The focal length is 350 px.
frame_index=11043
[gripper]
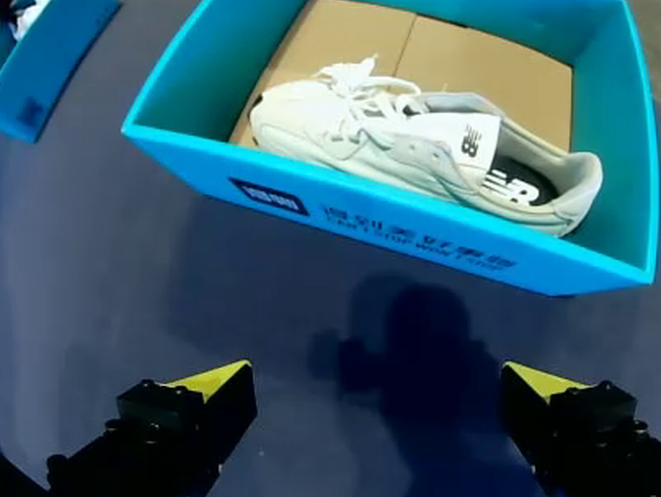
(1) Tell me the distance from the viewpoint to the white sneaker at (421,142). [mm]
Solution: 198 millimeters
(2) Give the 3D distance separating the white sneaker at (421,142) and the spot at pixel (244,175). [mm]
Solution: 115 millimeters
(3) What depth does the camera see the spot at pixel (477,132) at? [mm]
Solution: 201 millimeters
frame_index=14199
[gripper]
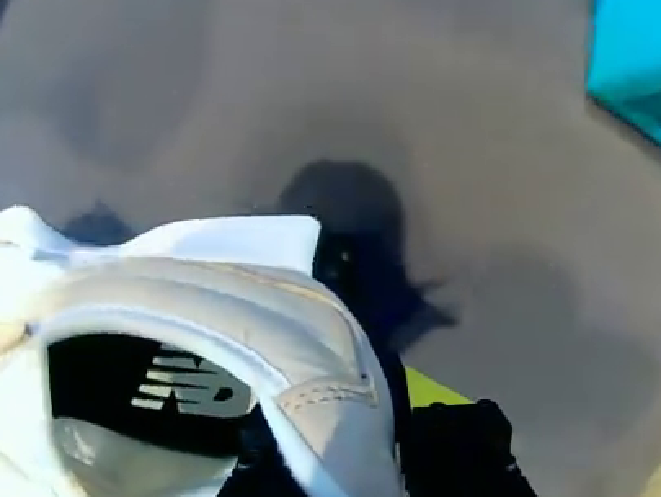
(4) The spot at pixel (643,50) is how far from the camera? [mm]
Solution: 103 millimeters
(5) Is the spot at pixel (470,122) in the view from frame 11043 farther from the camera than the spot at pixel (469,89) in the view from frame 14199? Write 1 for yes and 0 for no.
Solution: 1
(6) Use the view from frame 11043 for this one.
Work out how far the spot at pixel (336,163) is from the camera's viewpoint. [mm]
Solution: 248 millimeters
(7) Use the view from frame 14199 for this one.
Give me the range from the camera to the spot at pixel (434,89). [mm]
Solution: 172 millimeters
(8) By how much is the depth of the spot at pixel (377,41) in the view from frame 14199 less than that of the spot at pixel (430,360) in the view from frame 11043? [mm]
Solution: 117 millimeters
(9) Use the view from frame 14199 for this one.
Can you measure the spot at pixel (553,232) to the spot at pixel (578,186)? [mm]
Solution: 35 millimeters
